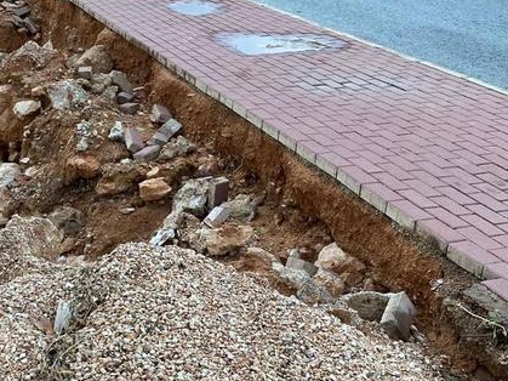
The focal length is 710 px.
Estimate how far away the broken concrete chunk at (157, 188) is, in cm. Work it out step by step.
Edges: (138, 189), (172, 189)
Real span ≈ 22.4 cm
Span in pixels = 172 − 138 = 34 px
Distance from the camera = focal length × real span ÷ span in pixels = 710 × 22.4 ÷ 34 = 467.8 cm
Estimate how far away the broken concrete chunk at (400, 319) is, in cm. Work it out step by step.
Edges: (398, 292), (398, 340)
Real span ≈ 21.6 cm
Span in pixels = 340 − 292 = 48 px
Distance from the camera = focal length × real span ÷ span in pixels = 710 × 21.6 ÷ 48 = 319.5 cm
